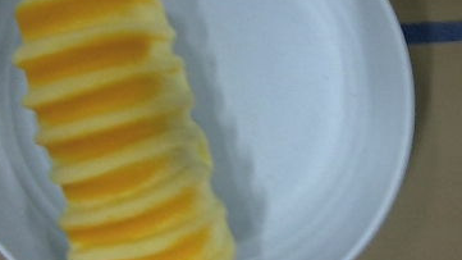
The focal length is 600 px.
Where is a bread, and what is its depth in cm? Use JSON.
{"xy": [119, 147], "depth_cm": 22.9}
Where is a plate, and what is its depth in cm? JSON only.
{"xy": [294, 78], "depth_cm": 27.2}
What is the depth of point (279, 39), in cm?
26.9
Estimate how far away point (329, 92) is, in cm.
27.3
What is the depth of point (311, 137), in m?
0.277
